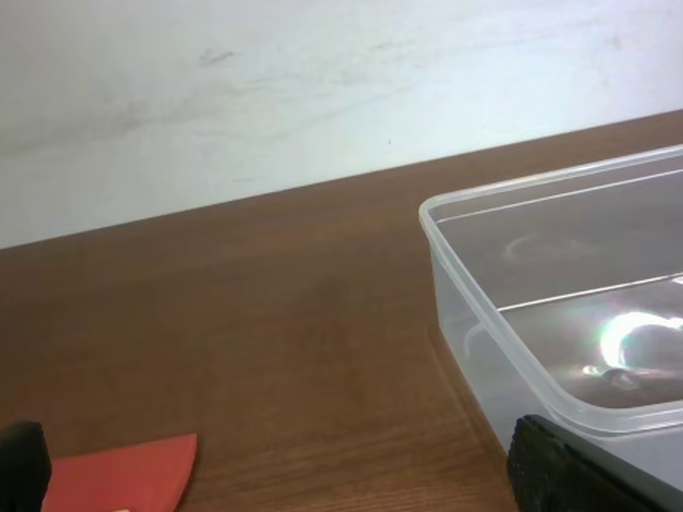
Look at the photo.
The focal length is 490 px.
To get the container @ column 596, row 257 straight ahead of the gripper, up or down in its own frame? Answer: down
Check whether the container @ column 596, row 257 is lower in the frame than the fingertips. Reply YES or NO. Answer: NO
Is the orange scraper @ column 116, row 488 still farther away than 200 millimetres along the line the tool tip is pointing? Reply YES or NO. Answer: NO
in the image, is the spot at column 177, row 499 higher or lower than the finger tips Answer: lower
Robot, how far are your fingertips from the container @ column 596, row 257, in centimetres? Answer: roughly 32.9 centimetres
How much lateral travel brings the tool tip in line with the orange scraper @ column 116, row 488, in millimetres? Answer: left 96 millimetres
